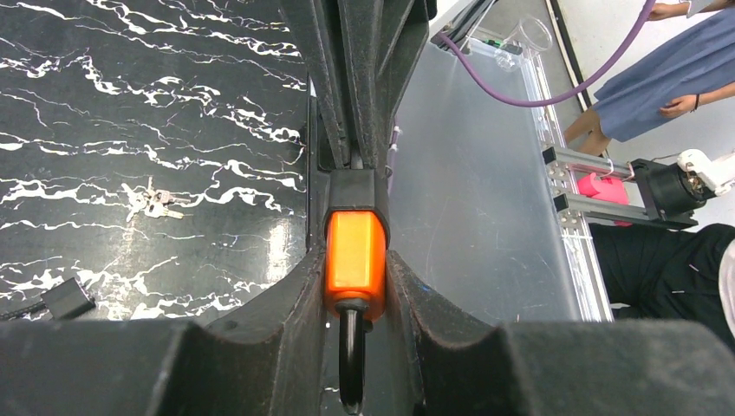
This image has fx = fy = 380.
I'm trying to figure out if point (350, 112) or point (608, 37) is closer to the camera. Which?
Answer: point (350, 112)
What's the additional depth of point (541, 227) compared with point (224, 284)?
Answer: 262 millimetres
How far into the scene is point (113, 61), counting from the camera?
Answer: 487 millimetres
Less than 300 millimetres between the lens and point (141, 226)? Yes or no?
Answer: no
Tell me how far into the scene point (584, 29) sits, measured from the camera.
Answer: 2393 millimetres
